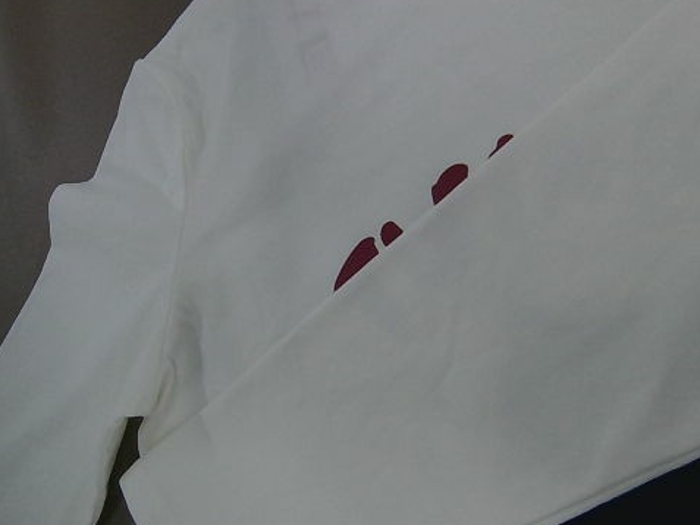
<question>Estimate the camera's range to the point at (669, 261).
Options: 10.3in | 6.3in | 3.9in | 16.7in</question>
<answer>10.3in</answer>
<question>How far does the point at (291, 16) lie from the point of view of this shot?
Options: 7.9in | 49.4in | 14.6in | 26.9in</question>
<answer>14.6in</answer>
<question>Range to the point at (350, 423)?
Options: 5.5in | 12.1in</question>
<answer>12.1in</answer>
